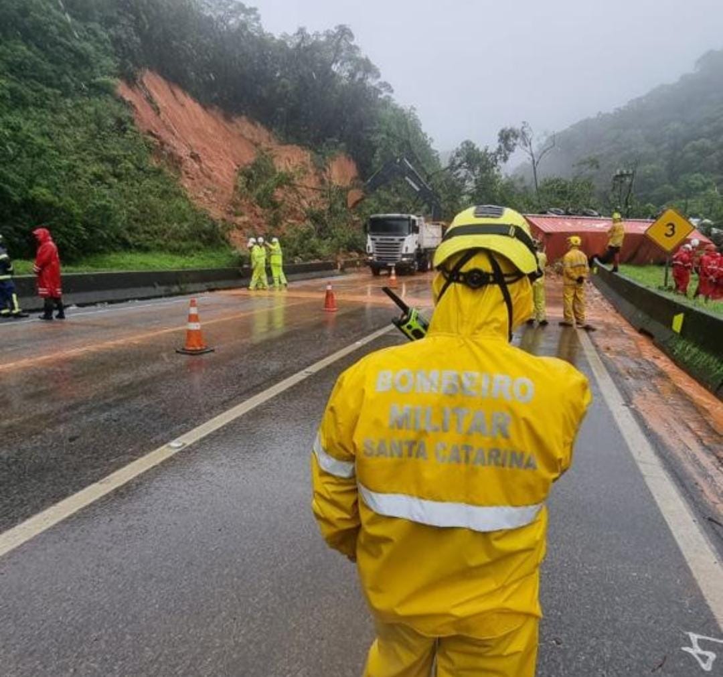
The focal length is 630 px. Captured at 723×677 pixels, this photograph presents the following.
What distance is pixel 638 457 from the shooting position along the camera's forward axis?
5.20 metres

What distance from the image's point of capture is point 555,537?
374 centimetres

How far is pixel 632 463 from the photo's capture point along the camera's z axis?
506cm

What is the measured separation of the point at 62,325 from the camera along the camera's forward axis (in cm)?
1187

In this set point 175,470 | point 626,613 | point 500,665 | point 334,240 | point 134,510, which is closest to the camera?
point 500,665

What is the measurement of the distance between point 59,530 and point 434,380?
2875mm

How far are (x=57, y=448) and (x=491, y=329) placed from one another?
4.30 metres

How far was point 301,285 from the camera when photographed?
77.8 feet

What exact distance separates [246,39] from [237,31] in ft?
2.30

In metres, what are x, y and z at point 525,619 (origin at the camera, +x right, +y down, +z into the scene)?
(0.44, 0.75, 1.70)

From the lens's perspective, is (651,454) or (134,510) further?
(651,454)

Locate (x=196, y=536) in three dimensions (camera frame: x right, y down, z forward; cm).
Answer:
(-94, 113, 362)

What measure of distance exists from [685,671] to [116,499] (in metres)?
3.28

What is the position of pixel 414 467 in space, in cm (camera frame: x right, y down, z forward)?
(14, 35, 170)

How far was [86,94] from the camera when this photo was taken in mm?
27641

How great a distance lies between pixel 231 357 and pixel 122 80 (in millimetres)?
28343

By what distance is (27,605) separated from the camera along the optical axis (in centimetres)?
291

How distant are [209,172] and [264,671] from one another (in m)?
35.2

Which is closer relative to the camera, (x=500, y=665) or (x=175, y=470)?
(x=500, y=665)

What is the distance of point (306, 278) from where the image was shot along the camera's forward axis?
27.7m

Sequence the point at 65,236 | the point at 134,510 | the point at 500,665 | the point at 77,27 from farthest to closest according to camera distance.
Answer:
the point at 77,27
the point at 65,236
the point at 134,510
the point at 500,665

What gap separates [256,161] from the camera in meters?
35.7

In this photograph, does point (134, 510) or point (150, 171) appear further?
point (150, 171)
